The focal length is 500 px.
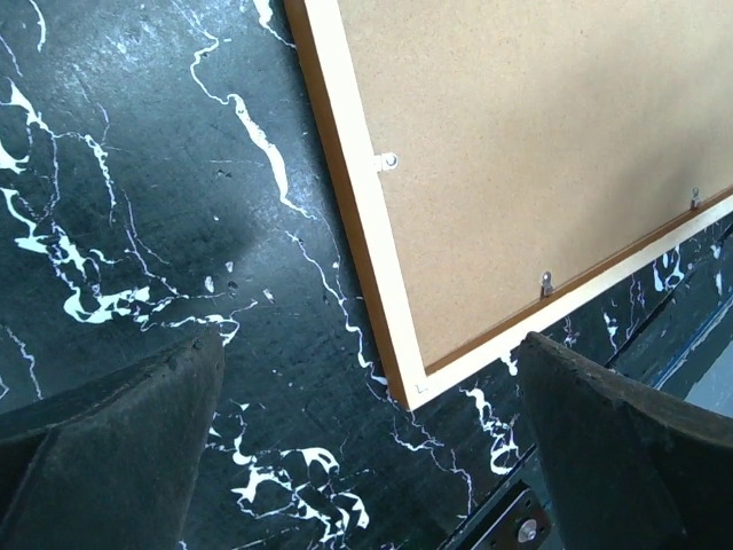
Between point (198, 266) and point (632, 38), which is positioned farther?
point (632, 38)

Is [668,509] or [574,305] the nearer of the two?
[668,509]

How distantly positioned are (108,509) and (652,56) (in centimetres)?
37.8

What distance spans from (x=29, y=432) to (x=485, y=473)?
1.081 feet

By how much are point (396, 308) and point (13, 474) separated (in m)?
0.197

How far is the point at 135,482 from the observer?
9.7 centimetres

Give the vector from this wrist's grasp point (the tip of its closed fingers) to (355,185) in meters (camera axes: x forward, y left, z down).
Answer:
(0.075, 0.006, -0.060)

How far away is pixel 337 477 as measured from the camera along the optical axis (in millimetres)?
283

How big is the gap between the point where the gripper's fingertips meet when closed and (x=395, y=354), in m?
0.112

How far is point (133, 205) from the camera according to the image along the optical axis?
19.9cm

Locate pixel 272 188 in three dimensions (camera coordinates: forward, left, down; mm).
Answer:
(226, 43, -39)

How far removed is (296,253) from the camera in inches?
9.40

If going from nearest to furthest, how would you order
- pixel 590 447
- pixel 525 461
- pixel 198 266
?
pixel 590 447, pixel 198 266, pixel 525 461

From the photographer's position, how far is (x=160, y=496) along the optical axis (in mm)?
109

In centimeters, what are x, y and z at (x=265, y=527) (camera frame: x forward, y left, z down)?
(26.6, 5.5, 13.7)

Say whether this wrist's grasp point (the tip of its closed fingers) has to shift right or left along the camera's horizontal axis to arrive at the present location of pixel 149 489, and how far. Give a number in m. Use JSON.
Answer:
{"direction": "left", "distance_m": 0.046}

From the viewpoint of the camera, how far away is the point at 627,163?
33.2 centimetres

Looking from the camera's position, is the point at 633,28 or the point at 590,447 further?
the point at 633,28

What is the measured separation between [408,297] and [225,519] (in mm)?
148

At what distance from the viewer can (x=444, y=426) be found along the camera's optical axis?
318 millimetres

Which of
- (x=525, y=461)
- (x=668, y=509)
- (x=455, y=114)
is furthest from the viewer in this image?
(x=525, y=461)

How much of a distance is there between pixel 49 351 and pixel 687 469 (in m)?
0.213

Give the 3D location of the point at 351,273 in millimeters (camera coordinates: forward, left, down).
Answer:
(257, 8, -1)

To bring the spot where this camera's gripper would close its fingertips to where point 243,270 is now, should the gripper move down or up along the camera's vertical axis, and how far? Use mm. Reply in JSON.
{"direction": "up", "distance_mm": 21}

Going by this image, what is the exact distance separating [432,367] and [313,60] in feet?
0.559

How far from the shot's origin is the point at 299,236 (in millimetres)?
238

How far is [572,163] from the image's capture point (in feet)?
0.999
